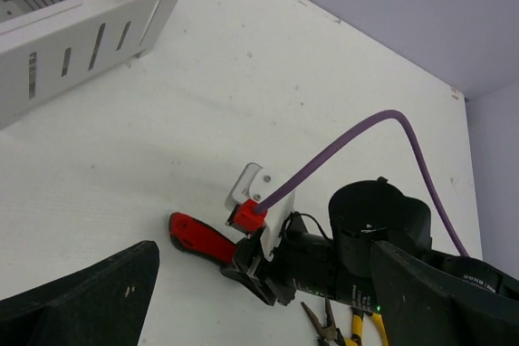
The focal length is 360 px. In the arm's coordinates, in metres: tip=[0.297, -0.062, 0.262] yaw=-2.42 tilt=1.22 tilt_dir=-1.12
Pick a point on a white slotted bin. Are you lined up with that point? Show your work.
White slotted bin: pixel (52, 36)
Going straight down, the gripper lands at: (120, 278)
Gap right in the picture ≈ -0.090 m
Gap up in the picture ≈ 0.164 m
Picture right, in the arm's axes = (cos(yaw), sin(yaw)) = (cos(-2.42), sin(-2.42)) = (-0.751, -0.661)
Picture up, in the arm's axes = (-sin(yaw), cos(yaw)) = (0.661, -0.751)
Move = gap right * picture right + gap up * picture up = -0.090 * (-0.751, -0.661) + 0.164 * (0.661, -0.751) = (0.176, -0.064) m
New position = tip + move = (0.297, -0.062) + (0.176, -0.064) = (0.473, -0.126) m
Length of the move = sqrt(0.176^2 + (-0.064)^2) = 0.187 m
Lined up (within 0.02 m)? 0.187 >= 0.02, so no
